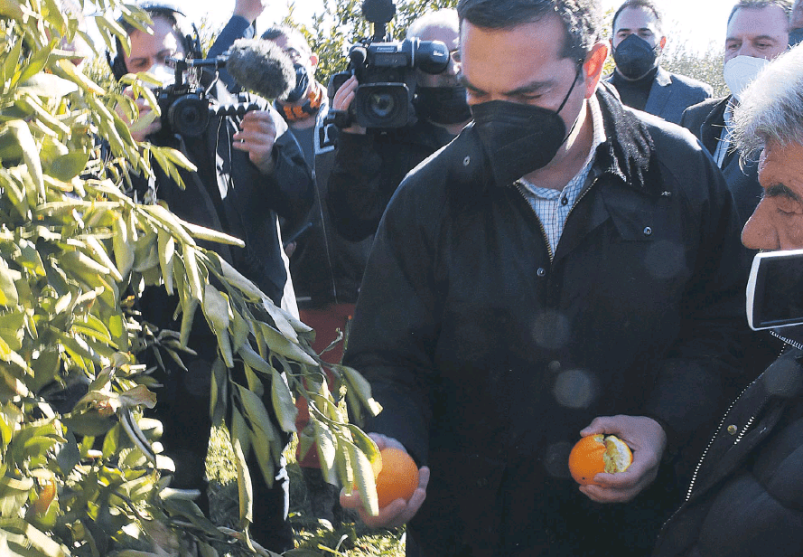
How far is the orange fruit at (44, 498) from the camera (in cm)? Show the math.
Opposite edges: (54, 482), (37, 513)
Physical size ≈ 3.8 cm
Size in the image = √((54 − 37)² + (513 − 482)²) = 35 px
Focal length ≈ 820 px
Distance from the camera = focal length × physical size / size in the image = 820 × 3.8 / 35 = 89.0 cm
